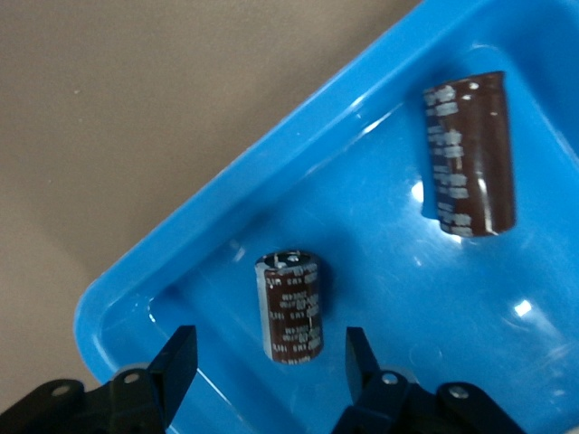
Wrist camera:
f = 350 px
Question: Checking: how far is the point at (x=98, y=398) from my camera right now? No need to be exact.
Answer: About 109 mm.

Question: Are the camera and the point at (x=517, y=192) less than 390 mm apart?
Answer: Yes.

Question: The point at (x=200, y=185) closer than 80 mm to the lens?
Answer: No.

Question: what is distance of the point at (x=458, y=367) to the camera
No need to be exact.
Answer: About 182 mm.

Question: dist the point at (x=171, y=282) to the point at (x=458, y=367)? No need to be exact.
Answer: About 156 mm.

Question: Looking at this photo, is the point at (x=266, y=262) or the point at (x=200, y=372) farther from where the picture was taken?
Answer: The point at (x=200, y=372).

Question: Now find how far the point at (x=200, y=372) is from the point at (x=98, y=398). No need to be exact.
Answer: About 93 mm.

